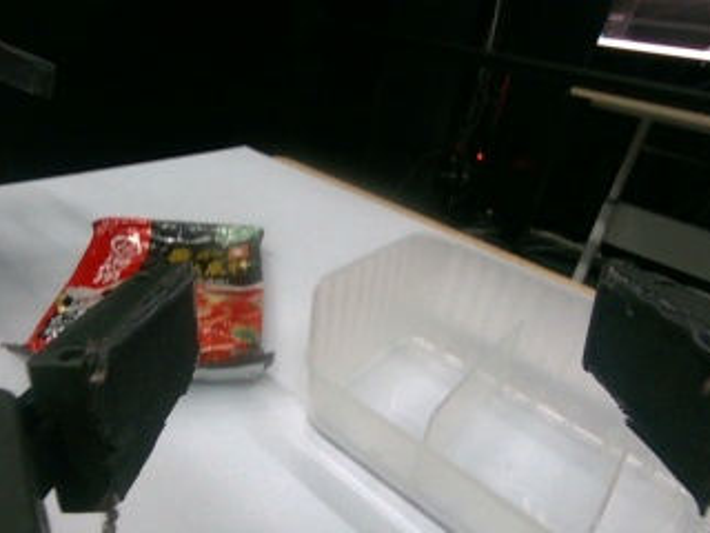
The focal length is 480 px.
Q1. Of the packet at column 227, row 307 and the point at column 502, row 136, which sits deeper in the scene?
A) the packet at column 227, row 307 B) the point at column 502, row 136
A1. B

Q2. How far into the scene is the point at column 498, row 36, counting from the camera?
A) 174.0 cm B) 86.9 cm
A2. A

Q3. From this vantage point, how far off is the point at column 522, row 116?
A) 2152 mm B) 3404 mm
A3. A

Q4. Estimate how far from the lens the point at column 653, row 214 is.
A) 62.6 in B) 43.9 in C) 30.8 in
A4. A

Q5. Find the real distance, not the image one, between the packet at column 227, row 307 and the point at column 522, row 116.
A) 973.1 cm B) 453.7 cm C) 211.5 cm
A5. C

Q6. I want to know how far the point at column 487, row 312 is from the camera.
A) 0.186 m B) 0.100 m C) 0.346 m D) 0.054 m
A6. C

